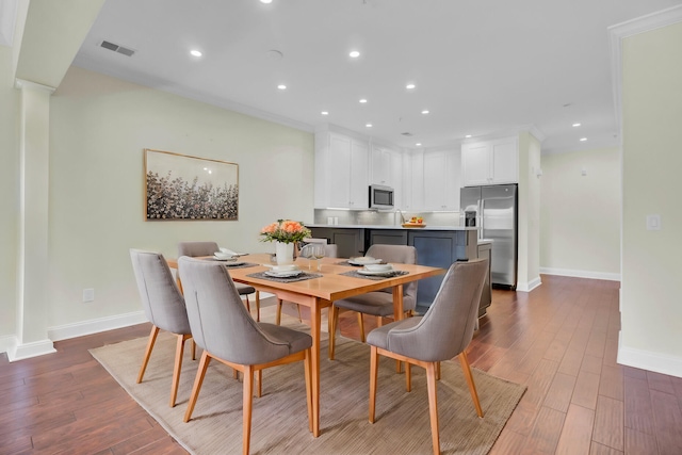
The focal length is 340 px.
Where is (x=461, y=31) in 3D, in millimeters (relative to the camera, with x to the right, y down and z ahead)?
(927, -1503, 2578)

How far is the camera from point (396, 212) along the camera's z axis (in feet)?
23.3

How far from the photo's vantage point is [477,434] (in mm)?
1695

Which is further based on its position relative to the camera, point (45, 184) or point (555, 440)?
point (45, 184)

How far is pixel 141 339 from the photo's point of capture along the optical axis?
3020 millimetres

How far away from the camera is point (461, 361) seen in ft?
5.93

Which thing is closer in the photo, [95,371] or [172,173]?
[95,371]

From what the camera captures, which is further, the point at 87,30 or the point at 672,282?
the point at 672,282

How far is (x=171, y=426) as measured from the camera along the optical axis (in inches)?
69.1

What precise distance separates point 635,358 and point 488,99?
297 cm

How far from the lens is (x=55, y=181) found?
297 centimetres

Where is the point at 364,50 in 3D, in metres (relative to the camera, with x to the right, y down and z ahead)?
(0.21, -1.51, 2.88)

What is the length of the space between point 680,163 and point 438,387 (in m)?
2.34

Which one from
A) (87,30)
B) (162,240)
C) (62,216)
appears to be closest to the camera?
(87,30)

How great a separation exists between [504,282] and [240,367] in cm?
497

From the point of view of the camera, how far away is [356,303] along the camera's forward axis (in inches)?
99.0

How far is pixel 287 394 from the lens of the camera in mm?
2098

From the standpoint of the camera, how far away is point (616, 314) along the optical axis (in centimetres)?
392

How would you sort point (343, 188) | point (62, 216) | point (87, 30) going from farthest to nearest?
point (343, 188) → point (62, 216) → point (87, 30)

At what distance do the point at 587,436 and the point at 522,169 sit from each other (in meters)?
4.44

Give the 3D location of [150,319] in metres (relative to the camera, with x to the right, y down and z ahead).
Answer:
(-1.20, 0.58, 2.12)

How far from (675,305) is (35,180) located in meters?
4.99

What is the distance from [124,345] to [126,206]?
4.48 feet
